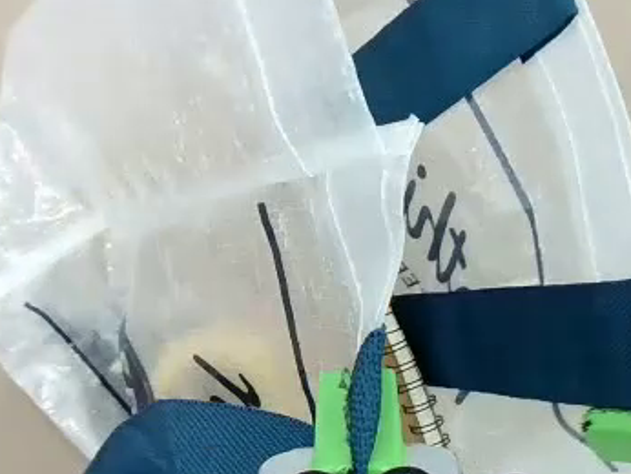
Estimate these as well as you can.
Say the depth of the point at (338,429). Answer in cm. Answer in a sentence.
The point at (338,429) has a depth from the camera of 12.6 centimeters.

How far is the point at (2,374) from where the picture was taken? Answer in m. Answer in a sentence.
The distance between the lens and the point at (2,374) is 0.309 meters.

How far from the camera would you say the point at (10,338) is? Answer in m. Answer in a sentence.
Seen from the camera, the point at (10,338) lies at a depth of 0.306 meters.

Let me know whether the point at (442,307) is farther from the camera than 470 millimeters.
No

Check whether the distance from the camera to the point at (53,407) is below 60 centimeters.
Yes

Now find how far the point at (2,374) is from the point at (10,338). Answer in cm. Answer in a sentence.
The point at (2,374) lies at a distance from the point at (10,338) of about 2.1 centimeters.

